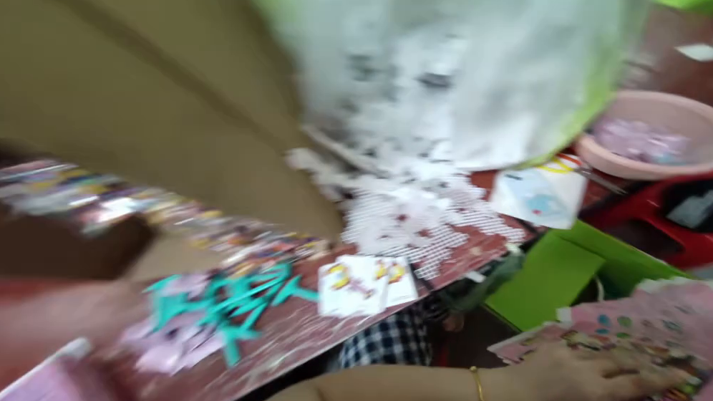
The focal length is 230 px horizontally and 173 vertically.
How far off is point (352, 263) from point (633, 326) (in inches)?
17.59

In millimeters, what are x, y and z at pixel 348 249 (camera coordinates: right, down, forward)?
(-12, 115, 443)

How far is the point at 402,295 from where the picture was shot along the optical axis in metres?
0.346

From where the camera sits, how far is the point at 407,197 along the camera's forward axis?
0.414 m

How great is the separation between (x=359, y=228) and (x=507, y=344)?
332mm

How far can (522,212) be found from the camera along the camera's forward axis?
32.6cm

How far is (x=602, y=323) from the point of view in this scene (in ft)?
0.725

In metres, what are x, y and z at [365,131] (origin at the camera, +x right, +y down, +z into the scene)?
(0.020, -0.178, 0.491)

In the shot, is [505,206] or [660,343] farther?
[505,206]

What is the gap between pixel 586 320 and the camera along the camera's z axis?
24.3cm

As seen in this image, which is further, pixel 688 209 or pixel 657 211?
pixel 657 211

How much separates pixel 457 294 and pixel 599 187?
0.466 m

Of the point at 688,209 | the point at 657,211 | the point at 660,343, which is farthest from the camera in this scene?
the point at 657,211

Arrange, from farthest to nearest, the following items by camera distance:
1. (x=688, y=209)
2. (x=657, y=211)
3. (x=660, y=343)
(x=657, y=211)
(x=688, y=209)
(x=660, y=343)

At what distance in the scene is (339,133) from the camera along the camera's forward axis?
0.500 m

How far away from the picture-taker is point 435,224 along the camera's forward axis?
0.383 m

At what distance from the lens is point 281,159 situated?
17.04 inches

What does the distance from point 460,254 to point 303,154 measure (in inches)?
13.36

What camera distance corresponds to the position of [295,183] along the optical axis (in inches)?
17.25

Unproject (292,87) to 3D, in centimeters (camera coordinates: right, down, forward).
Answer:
(-9.4, -25.0, 47.5)

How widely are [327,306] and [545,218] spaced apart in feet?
1.330

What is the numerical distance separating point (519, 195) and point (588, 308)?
290 millimetres

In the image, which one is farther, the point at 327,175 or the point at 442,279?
the point at 327,175
